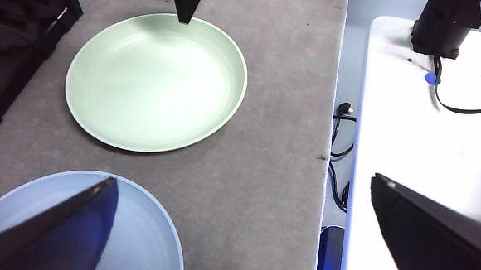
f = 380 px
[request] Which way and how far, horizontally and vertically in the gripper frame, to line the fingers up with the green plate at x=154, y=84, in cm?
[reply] Move the gripper 10.7 centimeters left and 5.4 centimeters down.
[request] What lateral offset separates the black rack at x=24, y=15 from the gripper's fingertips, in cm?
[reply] Probably 26.5 centimeters left.
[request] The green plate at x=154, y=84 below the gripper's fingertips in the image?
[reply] No.
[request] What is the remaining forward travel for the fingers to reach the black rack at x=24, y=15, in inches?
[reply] Roughly 13.8 inches ahead of the tips.
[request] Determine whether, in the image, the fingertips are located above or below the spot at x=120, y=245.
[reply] The fingertips appear above the spot at x=120, y=245 in the image.
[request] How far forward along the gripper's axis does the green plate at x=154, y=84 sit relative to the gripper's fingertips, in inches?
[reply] I'd say 12.4 inches.
